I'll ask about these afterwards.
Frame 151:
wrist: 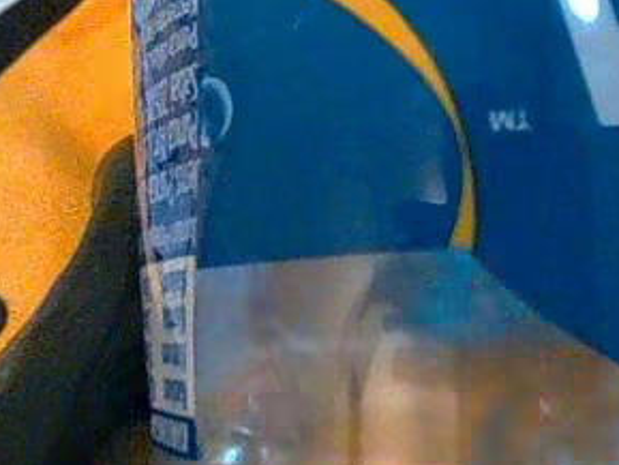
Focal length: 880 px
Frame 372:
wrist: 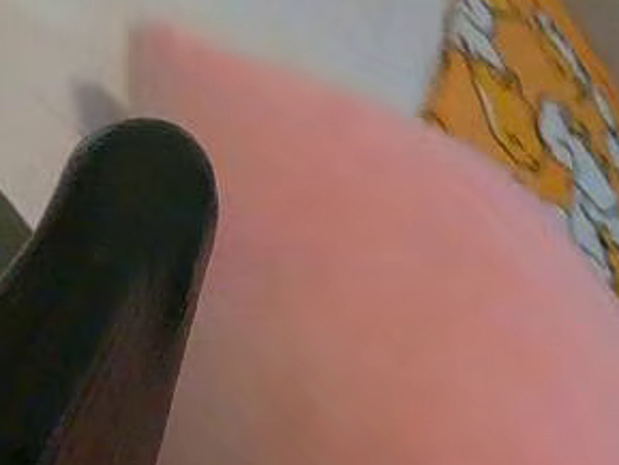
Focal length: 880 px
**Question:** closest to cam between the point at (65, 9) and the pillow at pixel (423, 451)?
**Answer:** The pillow at pixel (423, 451)

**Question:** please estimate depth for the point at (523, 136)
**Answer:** Approximately 82.6 centimeters

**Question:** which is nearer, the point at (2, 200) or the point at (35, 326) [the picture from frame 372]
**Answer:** The point at (35, 326)

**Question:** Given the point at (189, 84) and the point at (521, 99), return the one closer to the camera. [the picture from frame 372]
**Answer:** The point at (189, 84)

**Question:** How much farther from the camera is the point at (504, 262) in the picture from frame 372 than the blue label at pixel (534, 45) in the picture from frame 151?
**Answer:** 21.8 centimeters

